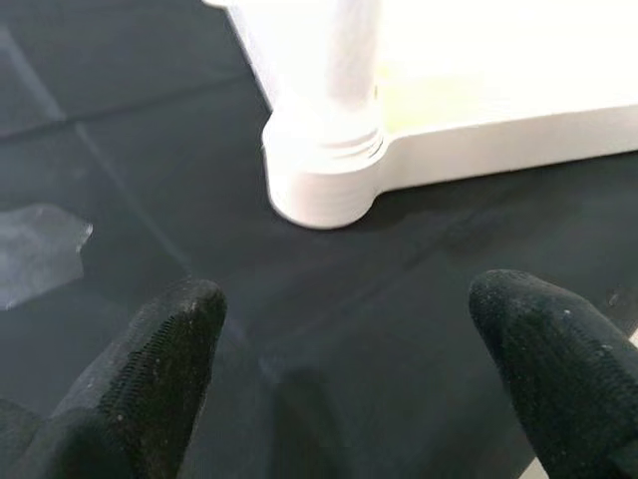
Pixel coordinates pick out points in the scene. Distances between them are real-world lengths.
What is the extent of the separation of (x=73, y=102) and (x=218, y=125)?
0.098m

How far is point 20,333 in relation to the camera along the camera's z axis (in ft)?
0.490

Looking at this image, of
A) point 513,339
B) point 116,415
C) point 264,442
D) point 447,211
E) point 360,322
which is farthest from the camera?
point 447,211

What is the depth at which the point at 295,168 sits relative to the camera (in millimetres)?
173

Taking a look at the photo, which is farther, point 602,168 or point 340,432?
point 602,168

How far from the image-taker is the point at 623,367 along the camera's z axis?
0.061 m

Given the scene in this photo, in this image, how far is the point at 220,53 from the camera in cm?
32.2

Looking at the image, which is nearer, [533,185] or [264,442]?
[264,442]

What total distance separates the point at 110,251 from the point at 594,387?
0.180m

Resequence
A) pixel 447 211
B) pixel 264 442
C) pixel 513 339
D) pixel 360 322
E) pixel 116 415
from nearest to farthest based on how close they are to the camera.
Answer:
1. pixel 116 415
2. pixel 513 339
3. pixel 264 442
4. pixel 360 322
5. pixel 447 211

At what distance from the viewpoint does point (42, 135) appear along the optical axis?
233 millimetres

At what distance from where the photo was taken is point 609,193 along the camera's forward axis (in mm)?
240

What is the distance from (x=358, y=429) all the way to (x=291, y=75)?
131mm

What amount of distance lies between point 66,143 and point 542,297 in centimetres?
25.2

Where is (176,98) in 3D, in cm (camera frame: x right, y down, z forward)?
(-9.8, -9.5, 27.2)

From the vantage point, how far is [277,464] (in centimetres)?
12.9

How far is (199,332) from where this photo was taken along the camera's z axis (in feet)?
0.278

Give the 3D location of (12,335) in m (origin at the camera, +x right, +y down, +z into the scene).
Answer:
(-0.115, 0.035, 0.149)

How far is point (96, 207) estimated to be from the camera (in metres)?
0.197

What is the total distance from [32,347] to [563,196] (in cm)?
27.0

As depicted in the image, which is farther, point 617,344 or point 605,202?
point 605,202

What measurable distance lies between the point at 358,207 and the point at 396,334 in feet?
0.207

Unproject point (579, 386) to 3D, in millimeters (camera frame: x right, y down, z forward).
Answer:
(42, 24, 66)
